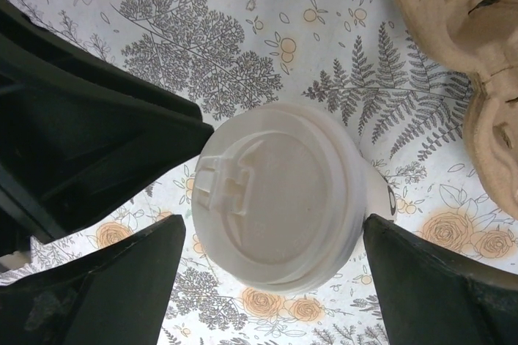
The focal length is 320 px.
the white lid at x=278, y=204 left-right offset (m): 0.003 right
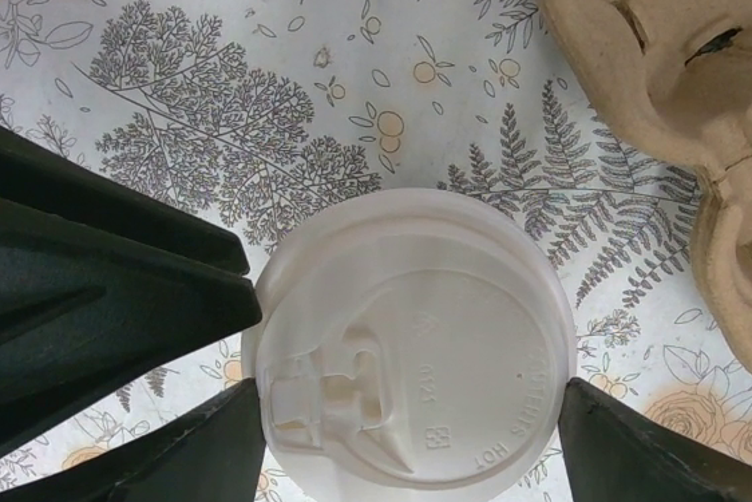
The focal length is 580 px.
the white lid at x=407, y=350 left-right offset (m): 0.001 left
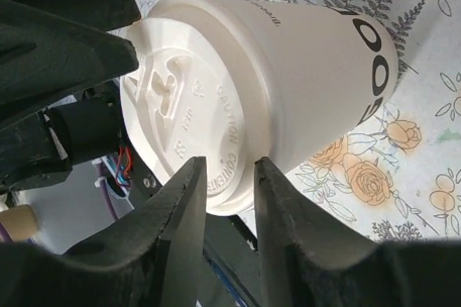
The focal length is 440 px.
the lid at x=182, y=109 left-right offset (m): 0.018 left
